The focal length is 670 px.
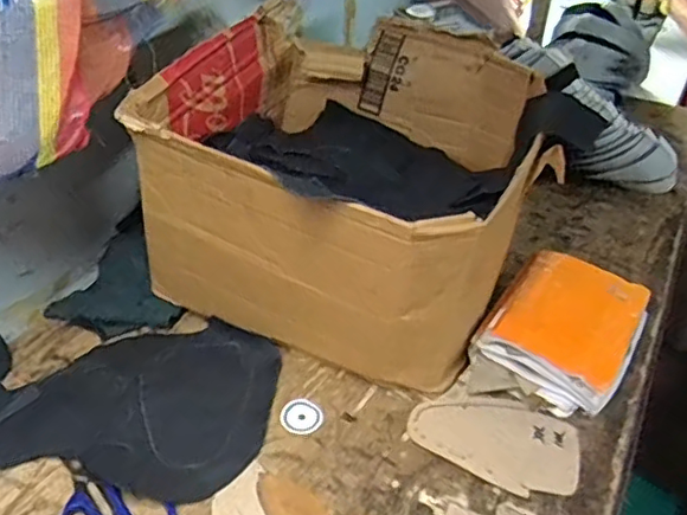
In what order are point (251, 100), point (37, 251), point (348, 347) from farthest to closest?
point (251, 100), point (37, 251), point (348, 347)

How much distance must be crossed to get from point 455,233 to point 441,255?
0.022m

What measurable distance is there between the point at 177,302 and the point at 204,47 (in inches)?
10.96

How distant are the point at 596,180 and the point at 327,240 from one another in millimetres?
607

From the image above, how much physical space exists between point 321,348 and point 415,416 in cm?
11.4

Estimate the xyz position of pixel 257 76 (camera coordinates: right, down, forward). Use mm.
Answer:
(-107, -225, 838)

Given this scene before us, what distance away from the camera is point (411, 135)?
0.931 meters

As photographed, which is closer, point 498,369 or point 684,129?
point 498,369

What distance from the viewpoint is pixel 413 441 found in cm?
63.3

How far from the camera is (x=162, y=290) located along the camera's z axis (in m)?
0.750

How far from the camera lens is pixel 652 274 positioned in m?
0.860

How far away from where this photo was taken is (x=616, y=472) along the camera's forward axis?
614 mm

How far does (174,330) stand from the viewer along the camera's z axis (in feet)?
2.464

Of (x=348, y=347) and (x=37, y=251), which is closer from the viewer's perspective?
(x=348, y=347)

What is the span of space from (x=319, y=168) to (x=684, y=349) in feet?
4.672

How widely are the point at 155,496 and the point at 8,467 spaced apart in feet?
0.463

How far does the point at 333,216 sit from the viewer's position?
1.824 feet

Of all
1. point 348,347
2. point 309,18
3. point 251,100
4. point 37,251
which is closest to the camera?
point 348,347

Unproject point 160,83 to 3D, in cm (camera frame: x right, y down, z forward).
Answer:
(-18.0, -17.2, 66.4)

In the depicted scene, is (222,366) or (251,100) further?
(251,100)

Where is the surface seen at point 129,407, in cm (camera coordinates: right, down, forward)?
(-20.7, 14.6, 65.6)

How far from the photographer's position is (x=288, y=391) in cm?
68.1

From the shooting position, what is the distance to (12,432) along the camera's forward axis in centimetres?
62.7
